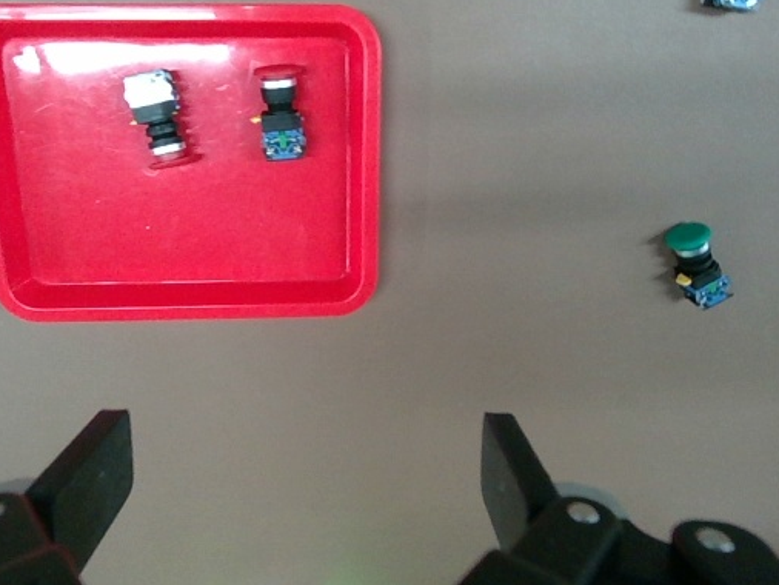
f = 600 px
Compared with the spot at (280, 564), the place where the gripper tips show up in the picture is higher.
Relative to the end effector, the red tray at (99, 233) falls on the left.
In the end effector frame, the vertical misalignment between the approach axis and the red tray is 0.021 m up.
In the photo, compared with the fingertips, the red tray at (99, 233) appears higher.
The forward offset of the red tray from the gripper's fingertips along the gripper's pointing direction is 0.370 m.
